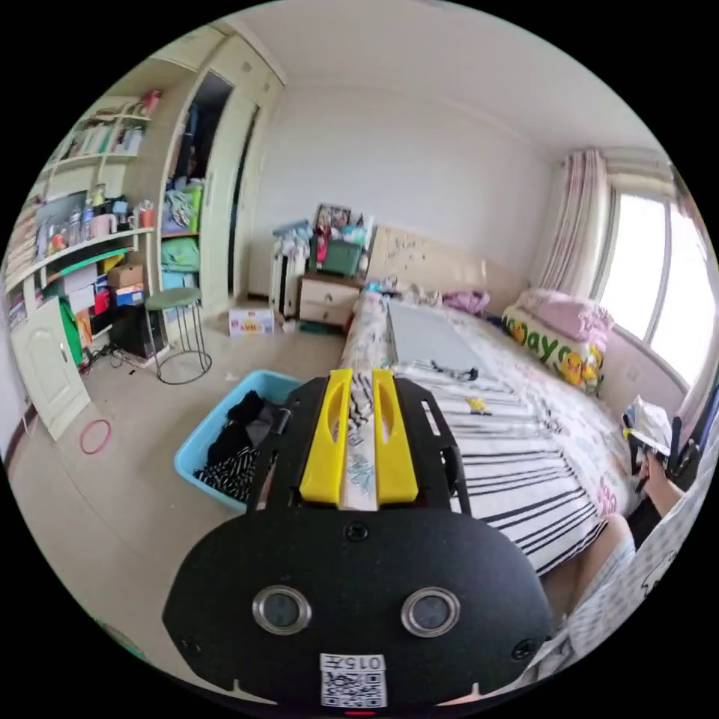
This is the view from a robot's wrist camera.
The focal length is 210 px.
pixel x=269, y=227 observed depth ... 1.9 m
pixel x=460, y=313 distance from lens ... 1.8 m
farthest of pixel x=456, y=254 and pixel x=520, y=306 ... pixel x=456, y=254
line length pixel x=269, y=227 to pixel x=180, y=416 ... 2.1 m
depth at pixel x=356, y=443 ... 0.4 m
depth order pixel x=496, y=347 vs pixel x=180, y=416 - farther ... pixel x=496, y=347
